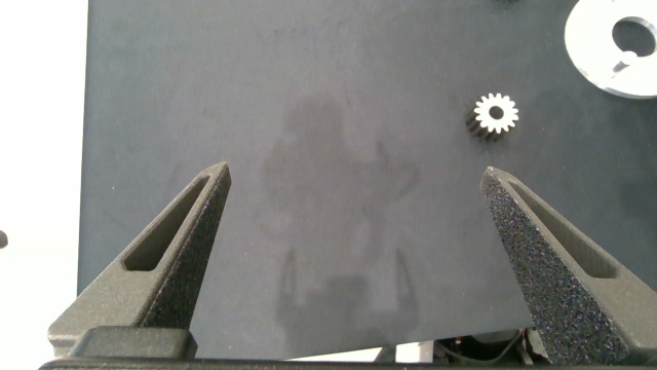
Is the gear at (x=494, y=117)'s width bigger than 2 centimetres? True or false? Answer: true
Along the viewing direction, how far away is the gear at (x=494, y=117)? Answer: 33.4 centimetres
